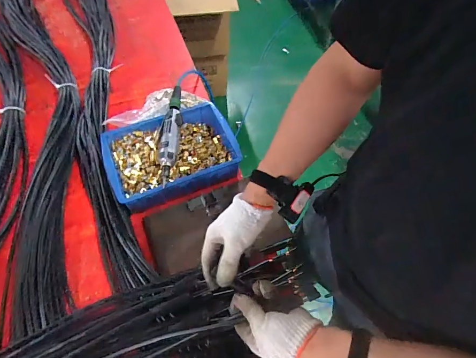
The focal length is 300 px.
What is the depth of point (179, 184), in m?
0.707
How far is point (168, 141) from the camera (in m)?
0.702
